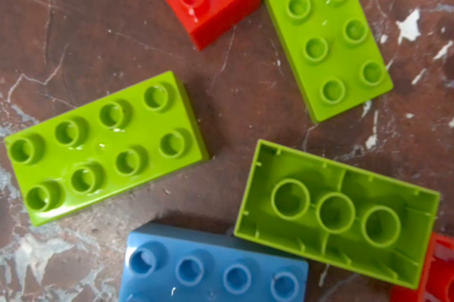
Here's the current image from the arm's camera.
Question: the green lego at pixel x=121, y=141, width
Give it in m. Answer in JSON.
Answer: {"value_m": 0.031}

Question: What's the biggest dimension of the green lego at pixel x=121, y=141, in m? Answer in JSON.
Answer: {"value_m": 0.064}

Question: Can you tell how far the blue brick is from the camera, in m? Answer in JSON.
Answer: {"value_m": 0.107}

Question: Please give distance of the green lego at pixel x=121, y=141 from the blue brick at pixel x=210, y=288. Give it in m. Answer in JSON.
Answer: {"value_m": 0.057}

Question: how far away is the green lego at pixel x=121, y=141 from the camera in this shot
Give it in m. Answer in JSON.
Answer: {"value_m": 0.109}

